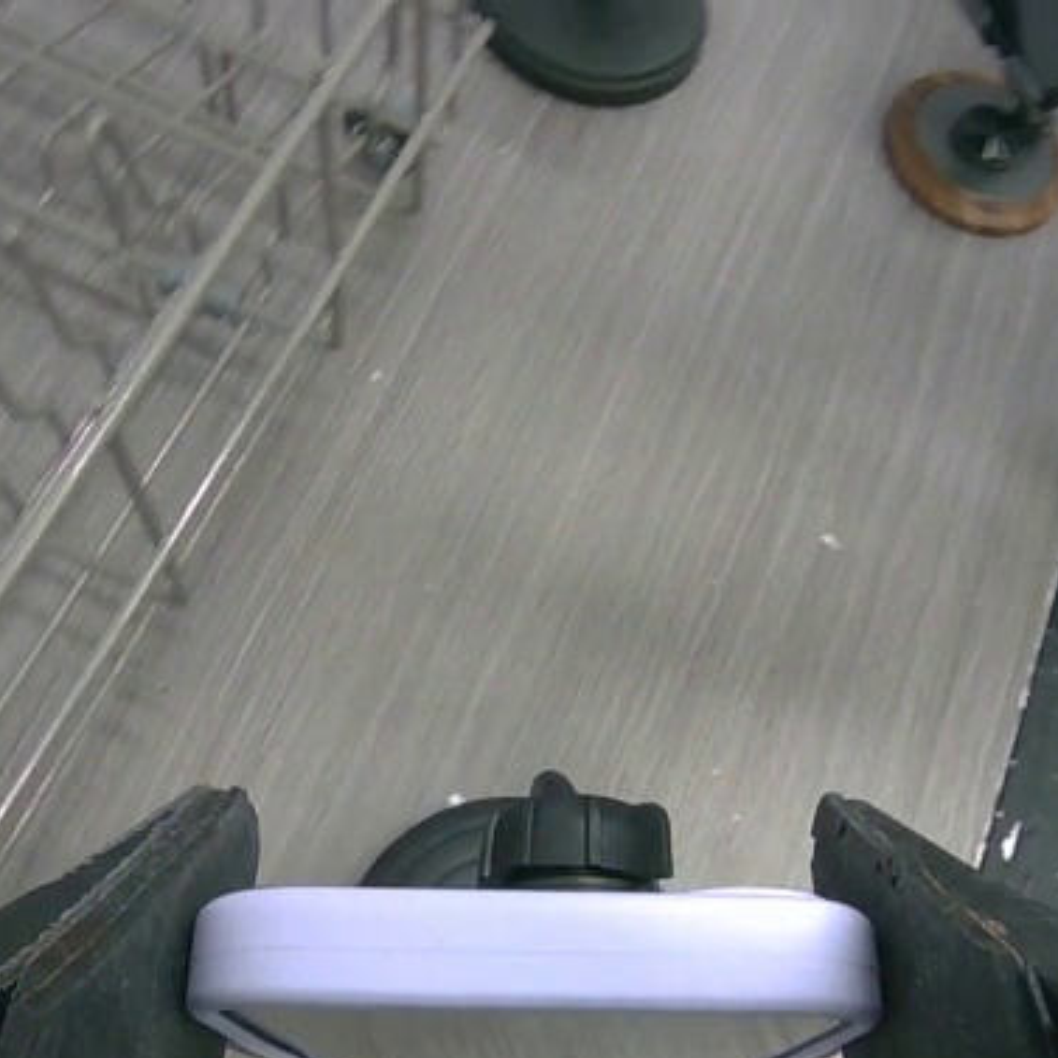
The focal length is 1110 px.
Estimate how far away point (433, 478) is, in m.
0.425
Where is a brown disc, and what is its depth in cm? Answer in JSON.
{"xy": [1000, 217], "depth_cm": 50.8}
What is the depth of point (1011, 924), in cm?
9.6
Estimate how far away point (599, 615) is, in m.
0.419
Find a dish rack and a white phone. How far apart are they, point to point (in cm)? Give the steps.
Dish rack: pixel (9, 265), depth ≈ 42.1 cm
White phone: pixel (422, 997), depth ≈ 10.5 cm
Difference in the image plane ≈ 27.5 cm
Depth difference = 42.1 − 10.5 = 31.6 cm
Straight-line distance = √(difference in the image plane² + depth difference²) = √(27.5² + 31.6²) = 41.9 cm
